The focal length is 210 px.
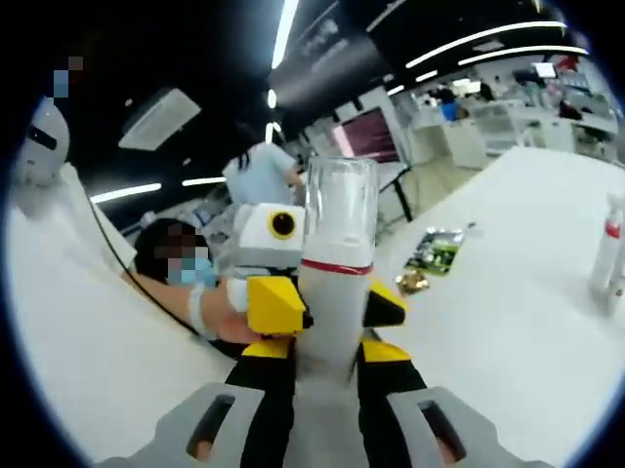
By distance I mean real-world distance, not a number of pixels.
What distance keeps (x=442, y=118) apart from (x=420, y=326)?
3.08m

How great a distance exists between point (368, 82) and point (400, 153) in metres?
0.27

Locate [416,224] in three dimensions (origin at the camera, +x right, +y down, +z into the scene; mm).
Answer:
(274, -58, 581)

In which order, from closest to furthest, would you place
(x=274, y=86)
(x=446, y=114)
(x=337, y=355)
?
(x=337, y=355) → (x=274, y=86) → (x=446, y=114)

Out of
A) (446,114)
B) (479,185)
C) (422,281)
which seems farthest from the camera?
(446,114)

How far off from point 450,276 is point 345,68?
666 mm

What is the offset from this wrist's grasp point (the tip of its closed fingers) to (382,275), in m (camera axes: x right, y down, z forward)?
(0.125, 0.020, 0.354)

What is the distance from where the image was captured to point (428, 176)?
9.033 feet

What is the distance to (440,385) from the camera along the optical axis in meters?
0.21

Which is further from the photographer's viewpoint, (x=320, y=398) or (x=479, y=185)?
(x=479, y=185)

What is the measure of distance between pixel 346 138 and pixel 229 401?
3.029ft

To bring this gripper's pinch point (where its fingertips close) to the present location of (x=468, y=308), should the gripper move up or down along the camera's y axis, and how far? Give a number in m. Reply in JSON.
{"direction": "down", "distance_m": 0.056}

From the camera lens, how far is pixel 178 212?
4182mm

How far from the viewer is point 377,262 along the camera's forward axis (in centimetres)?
53.1

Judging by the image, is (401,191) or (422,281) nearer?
(422,281)

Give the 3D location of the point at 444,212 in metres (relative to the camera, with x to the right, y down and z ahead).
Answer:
(0.364, -0.098, 0.555)

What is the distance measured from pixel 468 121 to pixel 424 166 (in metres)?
1.38

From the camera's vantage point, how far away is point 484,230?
1.310ft

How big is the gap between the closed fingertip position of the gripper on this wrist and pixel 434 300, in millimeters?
292

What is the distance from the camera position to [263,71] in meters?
2.19

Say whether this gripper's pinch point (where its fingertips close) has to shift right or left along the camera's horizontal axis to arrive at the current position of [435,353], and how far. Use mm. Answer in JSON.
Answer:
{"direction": "right", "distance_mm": 159}

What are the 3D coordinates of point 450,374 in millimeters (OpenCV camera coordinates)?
(178, 187, 212)

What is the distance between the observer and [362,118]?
659 mm

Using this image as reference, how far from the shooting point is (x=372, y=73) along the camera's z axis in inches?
17.26

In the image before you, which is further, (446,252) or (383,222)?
(383,222)

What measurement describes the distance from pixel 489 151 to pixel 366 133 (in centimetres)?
163.5

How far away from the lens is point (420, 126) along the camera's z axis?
2.70m
